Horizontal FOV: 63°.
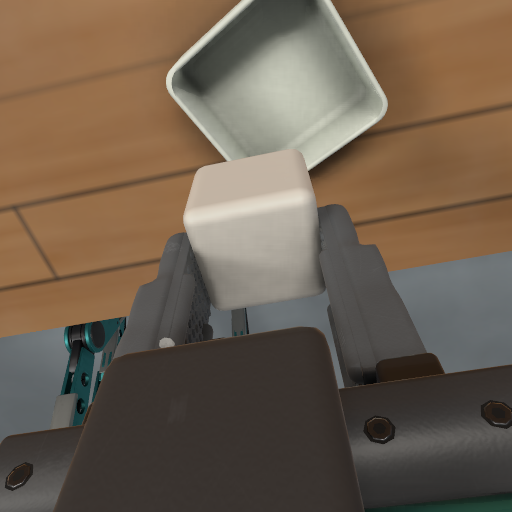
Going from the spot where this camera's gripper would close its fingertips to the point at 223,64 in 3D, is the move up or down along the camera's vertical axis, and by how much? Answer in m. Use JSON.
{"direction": "up", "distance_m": 0.113}

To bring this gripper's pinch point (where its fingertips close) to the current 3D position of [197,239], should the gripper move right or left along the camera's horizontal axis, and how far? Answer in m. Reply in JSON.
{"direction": "left", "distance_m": 0.022}

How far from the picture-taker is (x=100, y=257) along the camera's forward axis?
0.330m

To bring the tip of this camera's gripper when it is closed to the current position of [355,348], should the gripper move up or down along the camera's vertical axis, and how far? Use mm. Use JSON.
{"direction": "down", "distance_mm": 23}

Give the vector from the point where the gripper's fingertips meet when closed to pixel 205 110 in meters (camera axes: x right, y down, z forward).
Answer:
(-0.032, -0.085, 0.090)

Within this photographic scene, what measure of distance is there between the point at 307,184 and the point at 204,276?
0.049m

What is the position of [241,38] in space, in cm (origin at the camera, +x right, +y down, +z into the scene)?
(-0.8, -12.7, 24.1)

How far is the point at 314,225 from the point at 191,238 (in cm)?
4.1

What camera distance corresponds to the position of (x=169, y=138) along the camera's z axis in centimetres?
27.7

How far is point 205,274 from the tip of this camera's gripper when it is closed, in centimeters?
2.5

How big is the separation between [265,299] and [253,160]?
5.4cm

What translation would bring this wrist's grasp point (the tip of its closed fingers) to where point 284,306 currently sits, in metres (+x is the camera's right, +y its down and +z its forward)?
(0.094, 0.172, 1.231)

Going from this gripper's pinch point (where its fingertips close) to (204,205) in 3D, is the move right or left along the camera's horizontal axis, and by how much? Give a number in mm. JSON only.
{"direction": "left", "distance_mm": 19}

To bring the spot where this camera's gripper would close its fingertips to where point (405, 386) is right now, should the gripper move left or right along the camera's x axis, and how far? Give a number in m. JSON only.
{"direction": "right", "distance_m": 0.023}

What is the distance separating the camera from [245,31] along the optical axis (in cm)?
23.9

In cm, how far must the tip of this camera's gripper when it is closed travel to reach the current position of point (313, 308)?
126.5

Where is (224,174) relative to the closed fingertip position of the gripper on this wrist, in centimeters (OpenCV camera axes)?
(-1.4, -2.8, -0.4)

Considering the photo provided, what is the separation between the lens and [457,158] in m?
0.287

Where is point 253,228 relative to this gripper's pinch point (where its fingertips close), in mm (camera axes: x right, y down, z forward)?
(-3, -7, -23)

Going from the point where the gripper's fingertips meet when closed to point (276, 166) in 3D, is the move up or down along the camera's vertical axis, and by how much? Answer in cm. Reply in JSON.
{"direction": "up", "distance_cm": 3.0}
